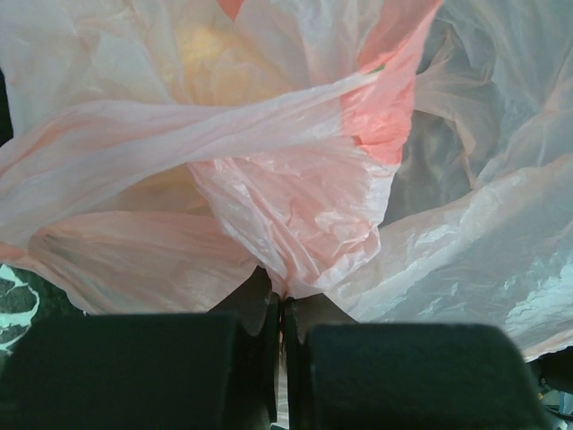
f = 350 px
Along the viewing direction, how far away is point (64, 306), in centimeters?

About 17.4 cm

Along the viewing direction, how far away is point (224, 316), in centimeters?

About 3.6 cm

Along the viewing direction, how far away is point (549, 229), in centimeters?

About 20.1 cm

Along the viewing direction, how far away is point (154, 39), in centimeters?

About 18.6 cm

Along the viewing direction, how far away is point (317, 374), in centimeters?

About 3.2 cm

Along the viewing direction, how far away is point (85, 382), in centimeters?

About 3.0 cm

